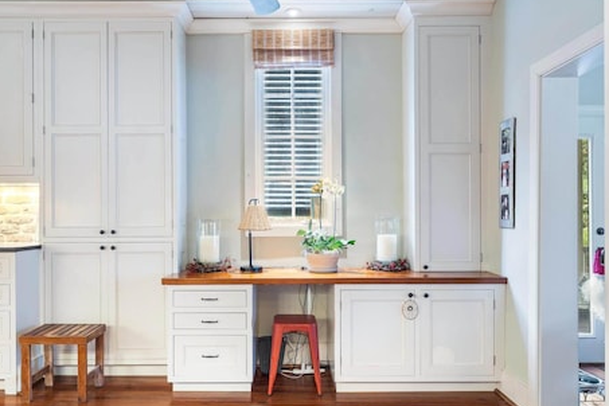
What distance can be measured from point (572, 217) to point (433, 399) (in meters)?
1.47

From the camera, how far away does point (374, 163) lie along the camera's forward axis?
3891 millimetres

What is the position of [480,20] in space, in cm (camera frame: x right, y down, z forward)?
(131, -135, 358)

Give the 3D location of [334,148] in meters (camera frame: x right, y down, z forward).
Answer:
(0.24, -0.44, 3.87)

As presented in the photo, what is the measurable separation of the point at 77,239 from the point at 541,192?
10.4ft

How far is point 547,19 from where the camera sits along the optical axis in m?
2.80

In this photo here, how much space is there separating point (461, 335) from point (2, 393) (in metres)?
3.24

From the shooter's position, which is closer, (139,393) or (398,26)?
(139,393)

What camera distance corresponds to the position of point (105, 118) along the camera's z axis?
11.4ft

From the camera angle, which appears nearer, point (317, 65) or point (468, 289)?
point (468, 289)

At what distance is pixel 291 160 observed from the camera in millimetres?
3910

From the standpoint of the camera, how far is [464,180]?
3.54 meters

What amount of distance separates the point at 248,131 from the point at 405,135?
1.28 m

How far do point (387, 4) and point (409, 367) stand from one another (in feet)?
8.83

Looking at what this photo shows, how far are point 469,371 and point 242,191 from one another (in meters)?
2.19

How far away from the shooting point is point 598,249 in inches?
160

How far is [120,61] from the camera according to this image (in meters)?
3.50

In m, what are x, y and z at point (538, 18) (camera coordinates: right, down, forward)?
(1.40, -1.11, 2.90)

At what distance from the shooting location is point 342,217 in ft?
12.7

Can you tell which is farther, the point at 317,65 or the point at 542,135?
the point at 317,65

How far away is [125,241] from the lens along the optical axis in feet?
11.3
